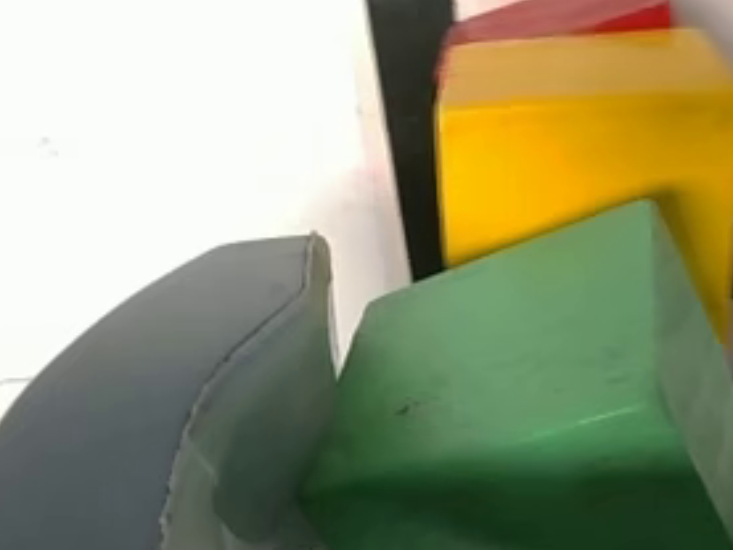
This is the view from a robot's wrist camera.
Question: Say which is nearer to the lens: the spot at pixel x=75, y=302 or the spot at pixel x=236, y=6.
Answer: The spot at pixel x=236, y=6.

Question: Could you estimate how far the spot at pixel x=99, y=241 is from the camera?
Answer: 246 mm.

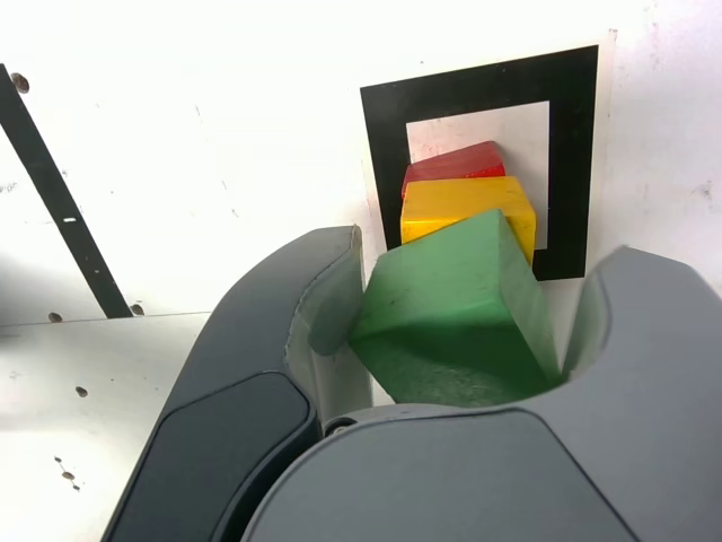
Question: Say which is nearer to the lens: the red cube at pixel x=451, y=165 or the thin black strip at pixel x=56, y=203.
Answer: The red cube.

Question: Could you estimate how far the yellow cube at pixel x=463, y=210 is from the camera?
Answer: 137 mm.

